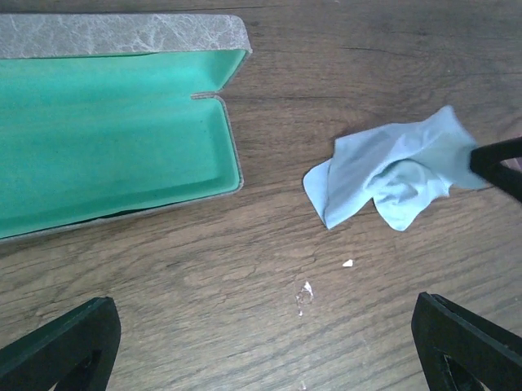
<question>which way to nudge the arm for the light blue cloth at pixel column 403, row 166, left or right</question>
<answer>right</answer>
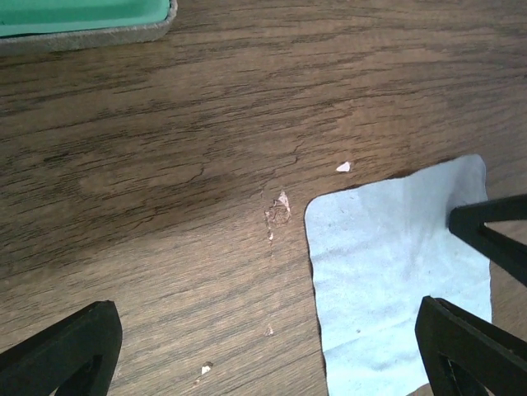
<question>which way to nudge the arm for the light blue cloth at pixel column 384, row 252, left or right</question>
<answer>right</answer>
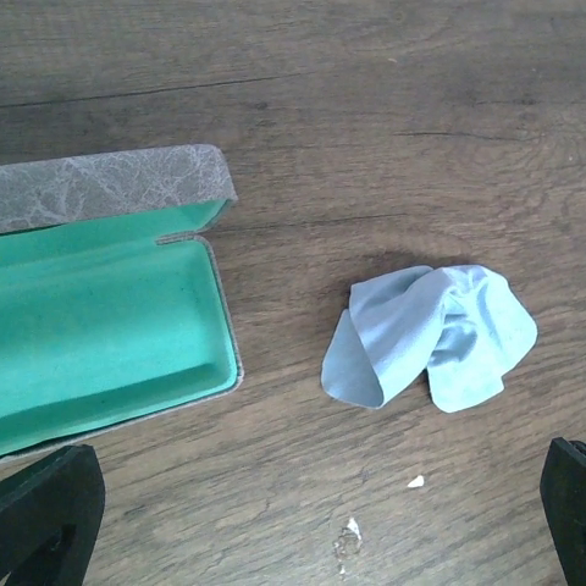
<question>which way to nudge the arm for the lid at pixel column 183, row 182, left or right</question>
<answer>left</answer>
